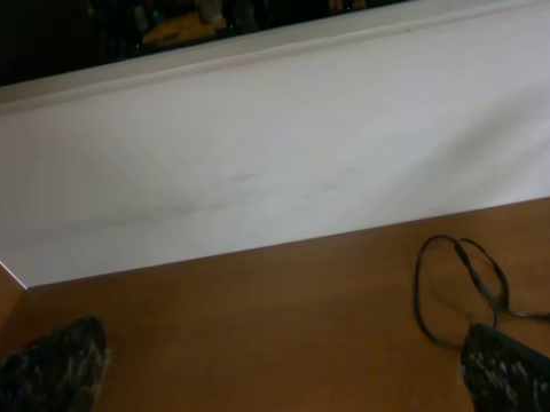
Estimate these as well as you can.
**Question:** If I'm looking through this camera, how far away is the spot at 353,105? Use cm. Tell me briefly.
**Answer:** The spot at 353,105 sits 58.3 centimetres from the camera.

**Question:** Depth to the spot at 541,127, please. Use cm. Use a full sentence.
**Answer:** Looking through the camera, the spot at 541,127 is about 61.6 centimetres away.

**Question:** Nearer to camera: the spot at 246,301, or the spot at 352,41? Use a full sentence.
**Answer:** Looking at the spot at 246,301 and the spot at 352,41, what sits nearer the lens is the spot at 352,41.

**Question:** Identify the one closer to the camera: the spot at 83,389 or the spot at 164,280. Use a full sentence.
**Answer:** Of the spot at 83,389 and the spot at 164,280, the camera is closer to the spot at 83,389.

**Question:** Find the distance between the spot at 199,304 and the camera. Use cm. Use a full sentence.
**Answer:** From the lens, the spot at 199,304 is about 67.3 centimetres away.

